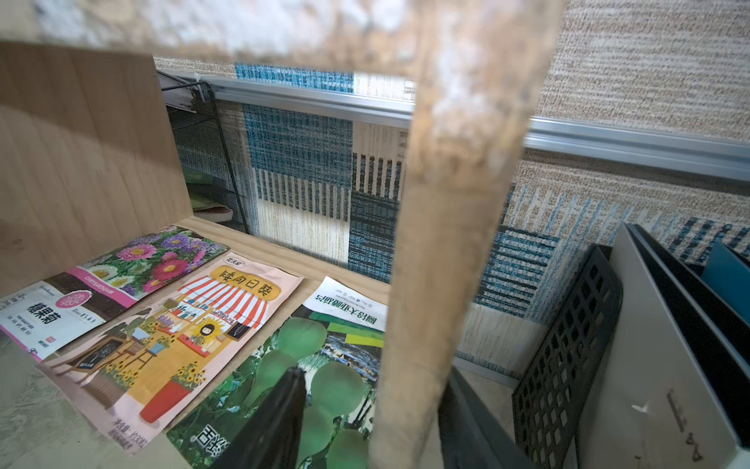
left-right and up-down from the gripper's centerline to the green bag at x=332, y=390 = left by 1.2 in, then down by 4.1 in
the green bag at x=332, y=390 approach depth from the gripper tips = 2.6 in
